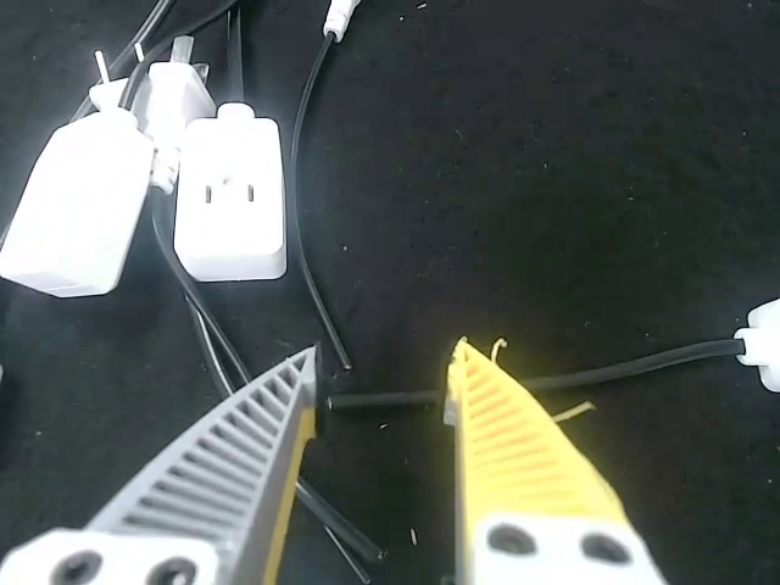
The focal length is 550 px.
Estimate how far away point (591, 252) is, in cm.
19.3
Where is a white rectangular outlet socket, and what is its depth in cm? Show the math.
Pixel: (232, 196)
Endpoints: (230, 102), (230, 280)
Apparent span = 280 - 102 = 178 px
True span ≈ 5.8 cm
Depth = focal length * true span / apparent span = 550 * 5.8 / 178 = 17.9 cm
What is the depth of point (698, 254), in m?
0.196
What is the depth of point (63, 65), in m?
0.207
